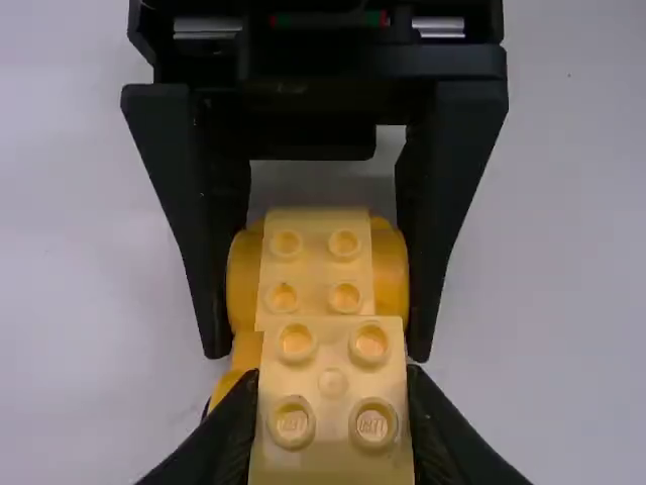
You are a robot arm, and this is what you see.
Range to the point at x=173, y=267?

roughly 15.3 cm

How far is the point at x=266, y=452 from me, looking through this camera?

roughly 7.7 cm

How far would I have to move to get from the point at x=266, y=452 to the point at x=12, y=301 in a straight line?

roughly 12.9 cm

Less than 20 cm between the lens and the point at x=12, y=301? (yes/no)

yes

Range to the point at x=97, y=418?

roughly 12.6 cm

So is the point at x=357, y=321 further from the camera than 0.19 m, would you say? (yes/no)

no

